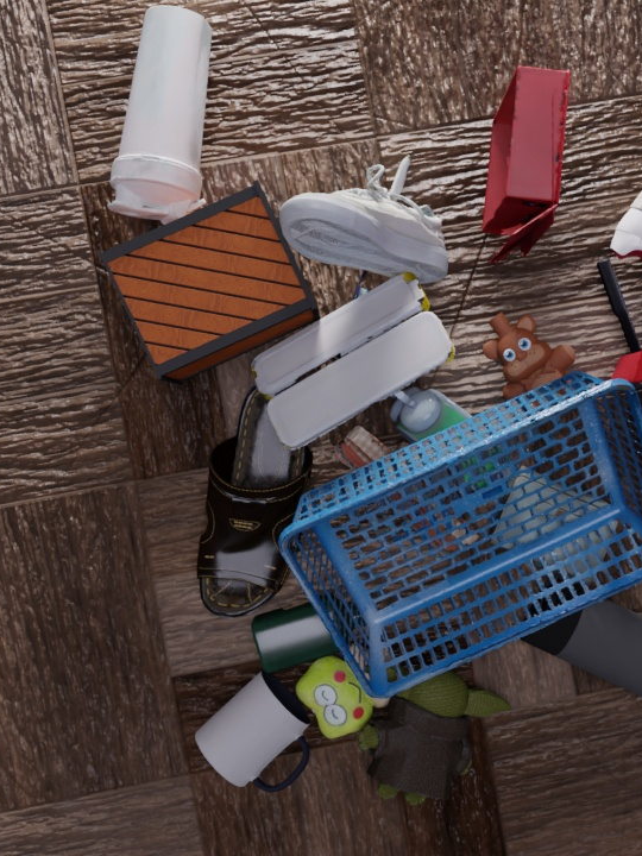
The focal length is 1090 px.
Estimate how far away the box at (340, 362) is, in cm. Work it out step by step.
Opposite edges: (267, 412), (435, 314)
Actual size across the view ≈ 20.6 cm
Size in the image = √((435 − 267)² + (412 − 314)²) = 194 px
Distance = focal length × actual size ÷ size in the image = 1090 × 20.6 ÷ 194 = 115.7 cm
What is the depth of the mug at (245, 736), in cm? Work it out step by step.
Opposite edges: (212, 767), (291, 692)
Actual size across the view ≈ 11.8 cm
Size in the image = √((291 − 212)² + (767 − 692)²) = 109 px
Distance = focal length × actual size ÷ size in the image = 1090 × 11.8 ÷ 109 = 118.0 cm
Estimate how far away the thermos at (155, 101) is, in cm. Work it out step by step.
Opposite edges: (172, 5), (152, 219)
Actual size across the view ≈ 23.1 cm
Size in the image = √((172 − 152)² + (219 − 5)²) = 215 px
Distance = focal length × actual size ÷ size in the image = 1090 × 23.1 ÷ 215 = 117.1 cm
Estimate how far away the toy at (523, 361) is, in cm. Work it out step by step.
Opposite edges: (503, 388), (576, 356)
Actual size across the view ≈ 8.9 cm
Size in the image = √((576 − 503)² + (388 − 356)²) = 80 px
Distance = focal length × actual size ÷ size in the image = 1090 × 8.9 ÷ 80 = 121.3 cm
